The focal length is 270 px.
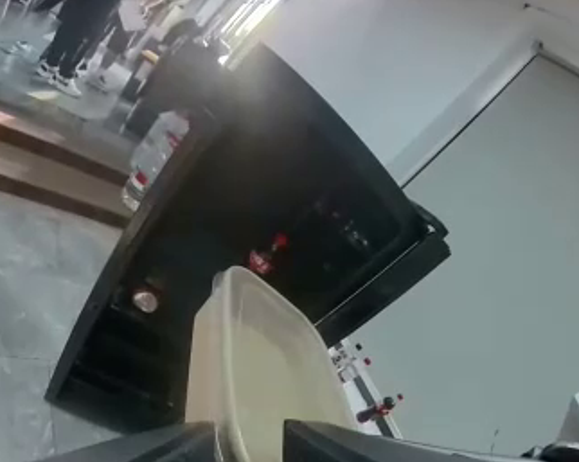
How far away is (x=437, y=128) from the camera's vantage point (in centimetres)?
151.9

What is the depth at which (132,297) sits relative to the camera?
526 mm

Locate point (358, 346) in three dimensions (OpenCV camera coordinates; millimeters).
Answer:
(354, 552, 1252)

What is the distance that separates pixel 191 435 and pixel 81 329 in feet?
1.940

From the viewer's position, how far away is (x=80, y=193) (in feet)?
4.434

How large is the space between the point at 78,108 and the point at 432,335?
2.915 m

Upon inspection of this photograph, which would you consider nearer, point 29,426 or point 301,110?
point 301,110

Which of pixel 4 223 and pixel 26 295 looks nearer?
pixel 26 295

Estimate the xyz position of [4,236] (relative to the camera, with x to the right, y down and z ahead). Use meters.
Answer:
(-1.292, -0.052, 0.874)

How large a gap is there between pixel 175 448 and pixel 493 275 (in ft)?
5.389

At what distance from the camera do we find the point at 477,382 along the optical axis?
113.5cm

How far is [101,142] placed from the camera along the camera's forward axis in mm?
1710

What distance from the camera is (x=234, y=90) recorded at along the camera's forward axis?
0.345 m

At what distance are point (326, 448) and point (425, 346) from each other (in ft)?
5.115

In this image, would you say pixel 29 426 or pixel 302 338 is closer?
pixel 302 338

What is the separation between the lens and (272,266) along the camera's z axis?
621 millimetres

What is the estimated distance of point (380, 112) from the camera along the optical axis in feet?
5.544

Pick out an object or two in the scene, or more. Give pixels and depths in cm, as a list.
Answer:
- fridge [250,232]: 57.9 cm
- container [254,373]: 14.2 cm
